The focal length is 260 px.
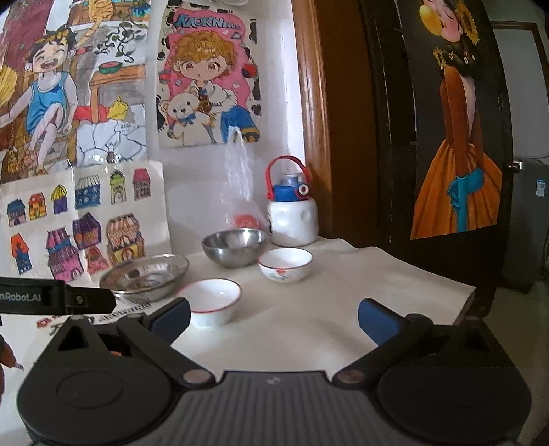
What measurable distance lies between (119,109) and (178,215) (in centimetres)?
27.1

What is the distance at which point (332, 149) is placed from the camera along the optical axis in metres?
0.61

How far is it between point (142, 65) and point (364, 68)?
23.09 inches

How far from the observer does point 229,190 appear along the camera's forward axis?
0.54m

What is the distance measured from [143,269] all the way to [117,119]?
1.007 ft

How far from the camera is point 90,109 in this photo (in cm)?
39.4

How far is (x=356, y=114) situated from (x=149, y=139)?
514mm

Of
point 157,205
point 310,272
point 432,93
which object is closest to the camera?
point 310,272

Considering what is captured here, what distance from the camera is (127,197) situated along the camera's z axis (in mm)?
478

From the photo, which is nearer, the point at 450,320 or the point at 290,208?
the point at 450,320

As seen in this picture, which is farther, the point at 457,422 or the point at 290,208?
the point at 290,208

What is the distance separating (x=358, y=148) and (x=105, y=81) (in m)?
0.63

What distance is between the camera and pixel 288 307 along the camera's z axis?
0.34 m

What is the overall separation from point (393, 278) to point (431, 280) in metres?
0.07

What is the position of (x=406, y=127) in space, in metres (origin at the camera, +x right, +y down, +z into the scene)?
(0.410, -0.304, 0.710)

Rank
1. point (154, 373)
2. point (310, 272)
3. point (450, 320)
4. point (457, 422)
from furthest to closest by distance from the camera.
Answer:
1. point (310, 272)
2. point (450, 320)
3. point (154, 373)
4. point (457, 422)

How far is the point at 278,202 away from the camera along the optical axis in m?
0.57

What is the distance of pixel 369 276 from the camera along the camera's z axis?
40.7 centimetres

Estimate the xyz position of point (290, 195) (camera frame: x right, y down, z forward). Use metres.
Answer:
(0.033, -0.058, 0.558)

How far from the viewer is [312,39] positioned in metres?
0.54

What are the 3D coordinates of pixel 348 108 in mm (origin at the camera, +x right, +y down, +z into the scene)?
(192, -298, 619)

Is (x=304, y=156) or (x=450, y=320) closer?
(x=450, y=320)

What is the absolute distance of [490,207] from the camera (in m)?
0.87
